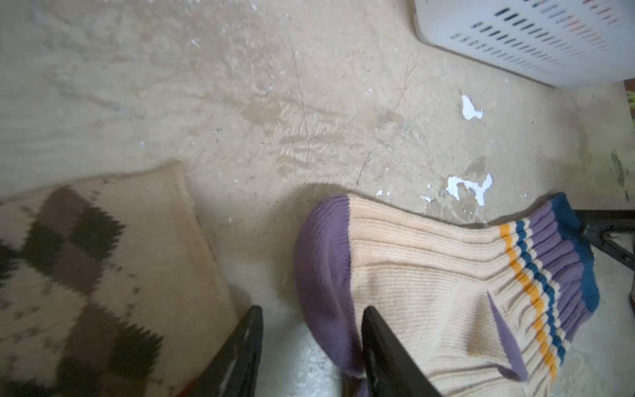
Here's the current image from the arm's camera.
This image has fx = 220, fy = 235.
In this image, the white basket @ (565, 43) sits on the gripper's right.
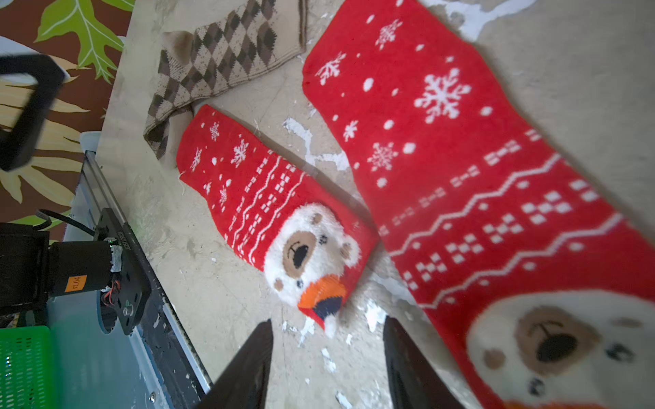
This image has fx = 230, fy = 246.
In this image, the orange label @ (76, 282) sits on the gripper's left.
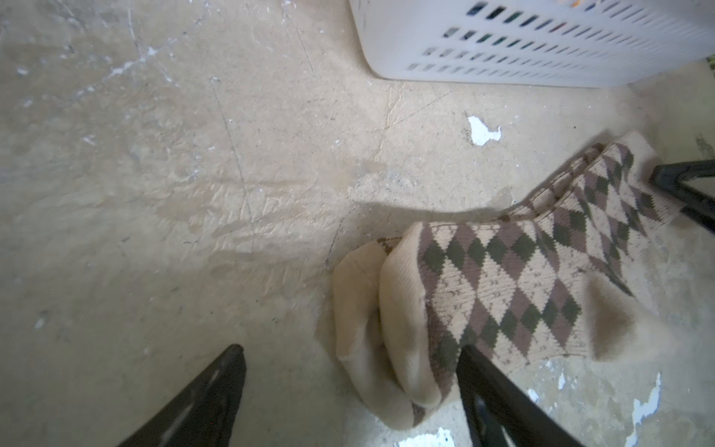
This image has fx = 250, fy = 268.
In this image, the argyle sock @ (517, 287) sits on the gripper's right.
